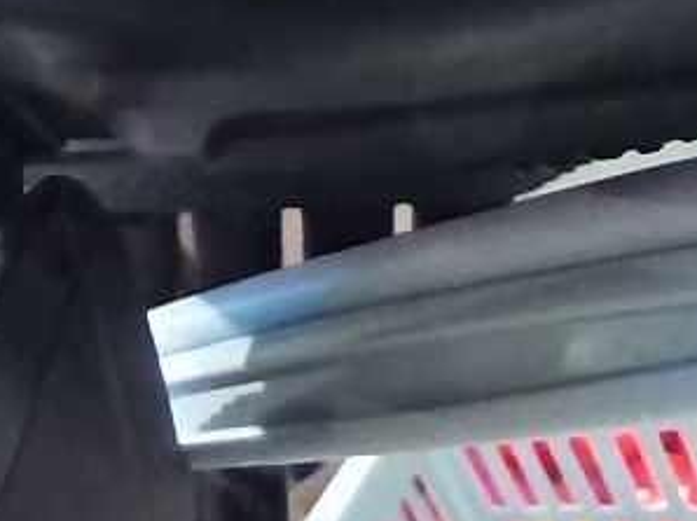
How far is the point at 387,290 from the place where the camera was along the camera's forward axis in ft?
0.265

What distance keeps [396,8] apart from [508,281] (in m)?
0.033

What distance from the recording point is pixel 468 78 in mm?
64

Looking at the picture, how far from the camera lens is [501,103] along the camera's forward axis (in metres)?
0.066

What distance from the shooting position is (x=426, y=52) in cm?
6.1

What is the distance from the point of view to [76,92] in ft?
0.196

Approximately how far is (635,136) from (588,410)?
1.10 inches

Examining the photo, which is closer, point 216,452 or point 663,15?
point 663,15

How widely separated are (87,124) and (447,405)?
4.8 cm

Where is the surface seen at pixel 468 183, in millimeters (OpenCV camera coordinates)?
(12, -8, 76)

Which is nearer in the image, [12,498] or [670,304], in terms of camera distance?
[12,498]

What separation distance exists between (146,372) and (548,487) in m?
0.231

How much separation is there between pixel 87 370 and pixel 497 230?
0.145 feet

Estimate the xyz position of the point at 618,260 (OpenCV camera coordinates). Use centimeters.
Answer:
(2.7, 0.0, 7.7)

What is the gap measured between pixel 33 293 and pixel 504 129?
4.5 cm

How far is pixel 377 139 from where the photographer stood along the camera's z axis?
0.067 metres

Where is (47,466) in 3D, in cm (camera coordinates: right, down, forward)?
(-2.6, 1.8, 5.9)

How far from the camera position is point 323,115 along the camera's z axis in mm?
64

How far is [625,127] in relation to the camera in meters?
0.071

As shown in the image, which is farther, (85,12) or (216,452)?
(216,452)

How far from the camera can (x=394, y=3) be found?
58 mm
